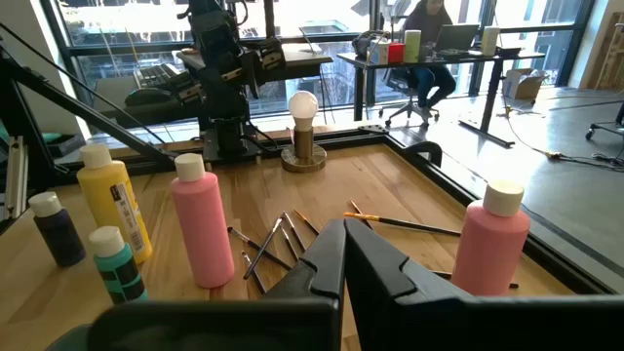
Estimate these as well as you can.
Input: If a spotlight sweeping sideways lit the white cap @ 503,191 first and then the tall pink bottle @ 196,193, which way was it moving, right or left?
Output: Left
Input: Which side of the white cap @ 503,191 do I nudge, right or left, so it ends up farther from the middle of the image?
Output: Left
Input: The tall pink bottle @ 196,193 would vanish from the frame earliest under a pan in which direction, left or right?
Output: Right
